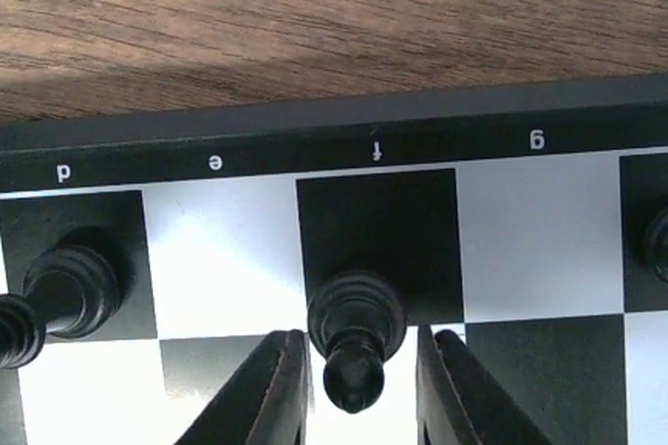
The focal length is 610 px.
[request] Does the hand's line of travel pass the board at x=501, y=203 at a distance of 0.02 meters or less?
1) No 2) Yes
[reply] 1) No
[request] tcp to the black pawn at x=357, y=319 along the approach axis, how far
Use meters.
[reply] 0.013 meters
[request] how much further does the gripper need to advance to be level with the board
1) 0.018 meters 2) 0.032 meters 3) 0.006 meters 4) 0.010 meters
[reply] 2) 0.032 meters
